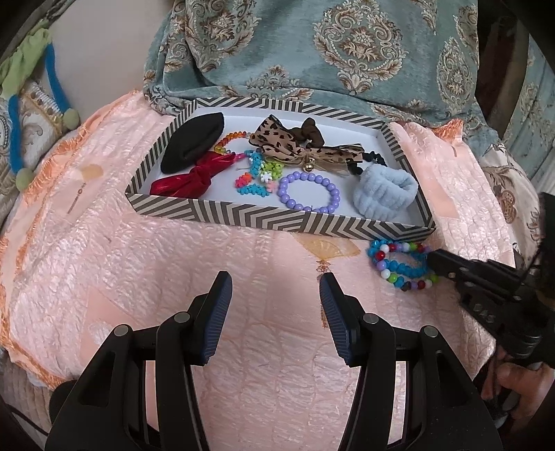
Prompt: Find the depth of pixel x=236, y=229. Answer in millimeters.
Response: around 204 mm

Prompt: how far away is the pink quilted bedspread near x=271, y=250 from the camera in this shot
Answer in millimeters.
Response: around 195 mm

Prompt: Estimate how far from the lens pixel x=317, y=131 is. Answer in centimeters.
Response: around 25.7 cm

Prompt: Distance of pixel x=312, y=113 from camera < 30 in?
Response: yes

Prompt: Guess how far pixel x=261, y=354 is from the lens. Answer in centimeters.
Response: around 14.0 cm

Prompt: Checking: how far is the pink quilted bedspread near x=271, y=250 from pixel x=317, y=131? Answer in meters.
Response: around 0.170 m

